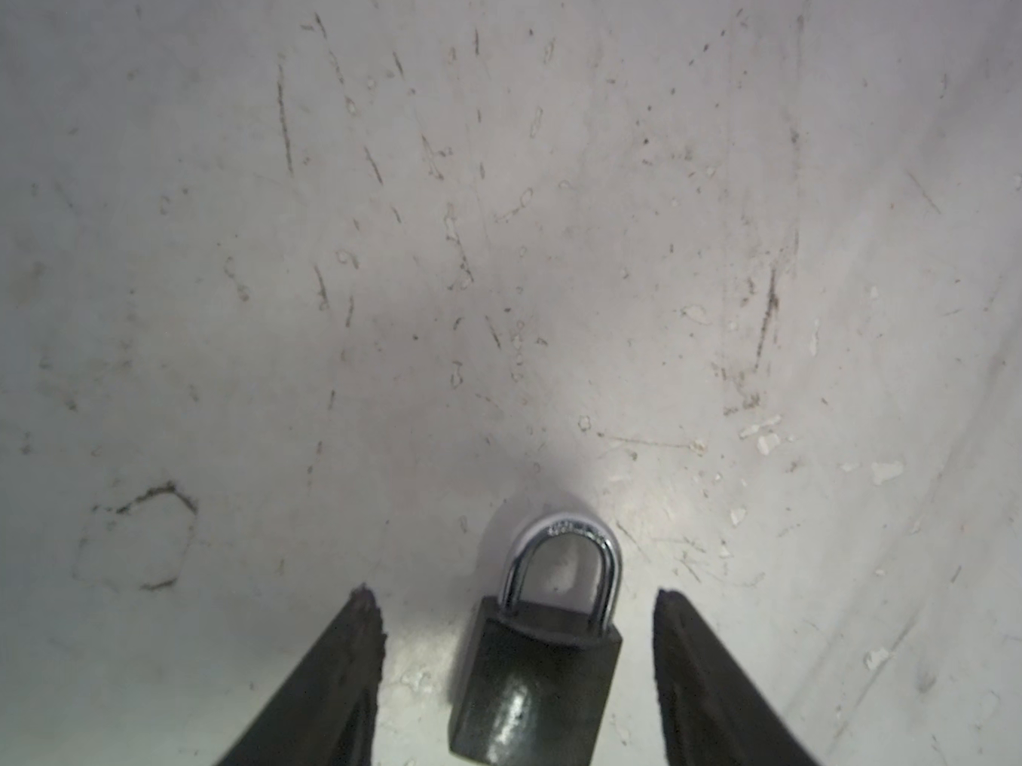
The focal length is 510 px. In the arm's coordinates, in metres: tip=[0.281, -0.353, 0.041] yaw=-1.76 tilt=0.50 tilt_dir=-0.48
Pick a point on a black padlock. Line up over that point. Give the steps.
Black padlock: pixel (529, 709)
Spot straight below the gripper: (505, 580)
Error right in the picture ≈ 0.003 m
Error up in the picture ≈ -0.023 m
Picture right, in the arm's axes = (cos(yaw), sin(yaw)) = (cos(-1.76), sin(-1.76)) = (-0.188, -0.982)
Picture up, in the arm's axes = (-sin(yaw), cos(yaw)) = (0.982, -0.188)
Move = error right * picture right + error up * picture up = 0.003 * (-0.188, -0.982) + (-0.023) * (0.982, -0.188) = (-0.023, 0.001) m
Target = tip + move = (0.281, -0.353) + (-0.023, 0.001) = (0.258, -0.352) m
Length of the move = sqrt((-0.023)^2 + 0.001^2) = 0.023 m
Lined up before the move (within 0.02 m)? 0.023 >= 0.02, so no
